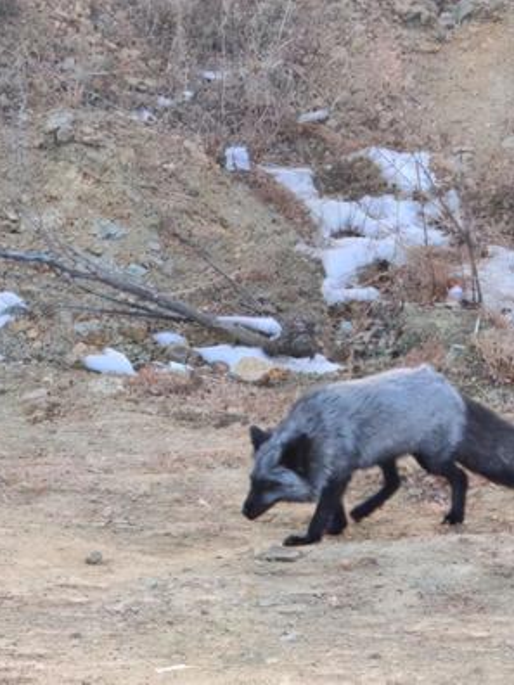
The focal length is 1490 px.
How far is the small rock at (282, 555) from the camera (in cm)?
746.1
